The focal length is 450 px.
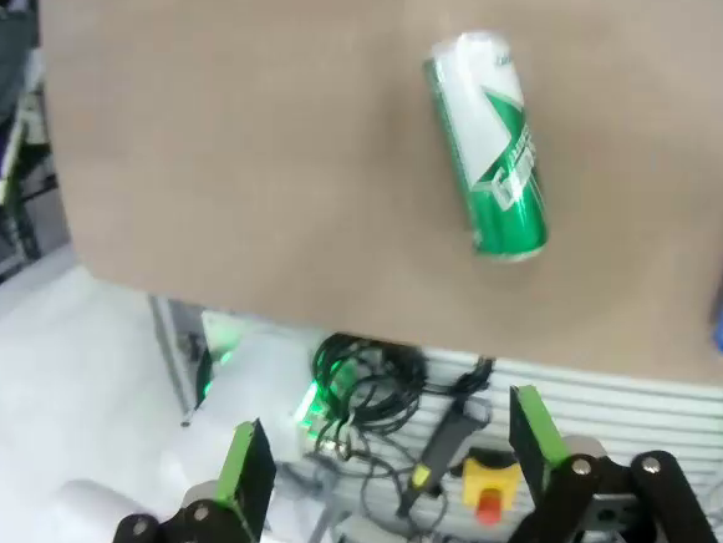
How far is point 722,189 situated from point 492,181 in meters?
0.18

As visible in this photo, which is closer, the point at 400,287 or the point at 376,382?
the point at 400,287

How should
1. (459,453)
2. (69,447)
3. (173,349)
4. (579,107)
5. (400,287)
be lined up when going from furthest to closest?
(173,349), (69,447), (459,453), (400,287), (579,107)

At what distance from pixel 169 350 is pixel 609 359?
6.252ft

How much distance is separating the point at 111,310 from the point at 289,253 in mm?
1493

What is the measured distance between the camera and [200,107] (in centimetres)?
35.6

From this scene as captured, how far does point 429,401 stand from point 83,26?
24.41 inches

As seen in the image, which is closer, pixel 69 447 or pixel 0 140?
pixel 0 140

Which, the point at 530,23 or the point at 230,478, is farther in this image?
the point at 530,23

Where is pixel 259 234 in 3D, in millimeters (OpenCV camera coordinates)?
(-91, -33, 394)

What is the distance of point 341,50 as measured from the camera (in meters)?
0.30

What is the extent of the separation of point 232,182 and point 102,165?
174 mm

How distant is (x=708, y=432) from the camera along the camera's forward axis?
48.1 cm

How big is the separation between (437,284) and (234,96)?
8.91 inches

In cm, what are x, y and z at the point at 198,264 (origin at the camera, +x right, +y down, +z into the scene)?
(-16.4, -0.7, 43.4)

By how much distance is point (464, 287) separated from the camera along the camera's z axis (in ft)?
1.16

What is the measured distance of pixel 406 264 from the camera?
1.187 feet

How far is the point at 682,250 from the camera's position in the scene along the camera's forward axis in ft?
0.92

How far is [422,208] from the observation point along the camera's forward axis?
13.22 inches

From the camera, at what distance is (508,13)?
0.25m

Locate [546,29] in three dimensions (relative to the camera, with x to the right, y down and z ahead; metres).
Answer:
(0.120, -0.159, 0.249)

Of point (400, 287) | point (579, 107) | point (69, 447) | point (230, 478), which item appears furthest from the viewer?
point (69, 447)

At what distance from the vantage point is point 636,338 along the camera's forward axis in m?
0.32
